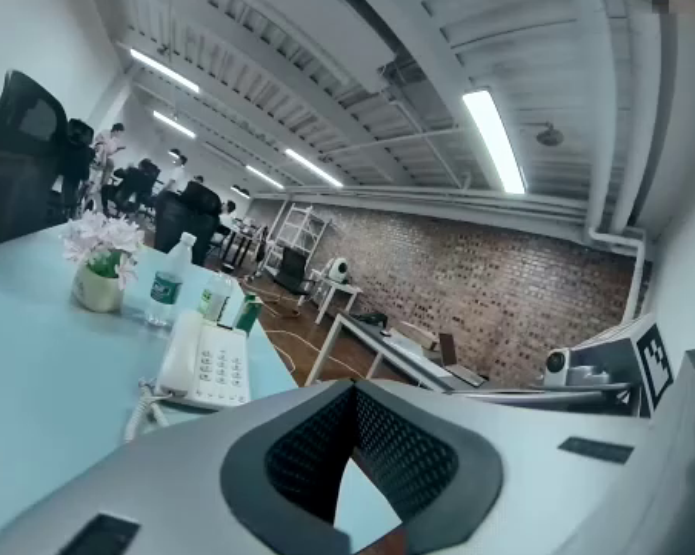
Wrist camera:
From the viewpoint of this photo, the spot at (282, 323) is 318cm away.
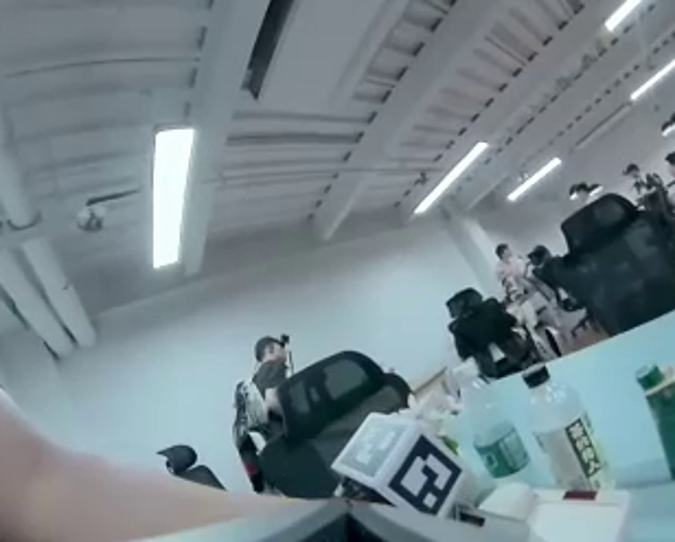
From the viewpoint of this photo, the spot at (382, 273) is 407cm away.
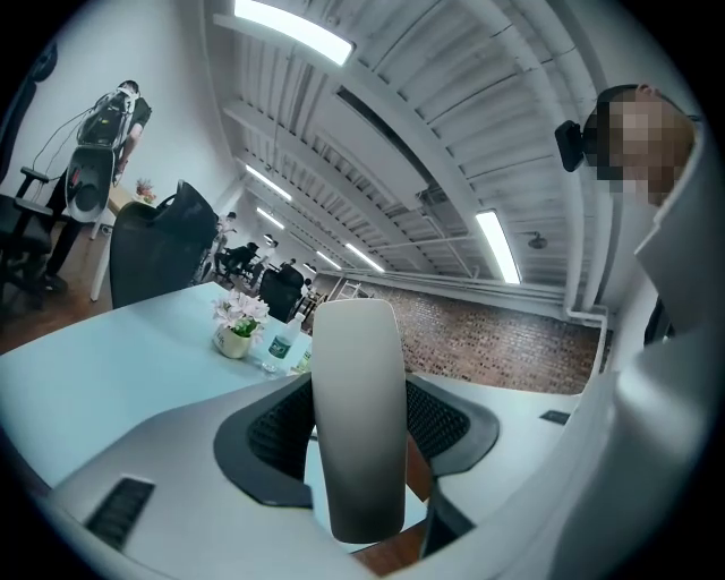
From the viewpoint of this photo, the spot at (356, 150) is 167cm away.
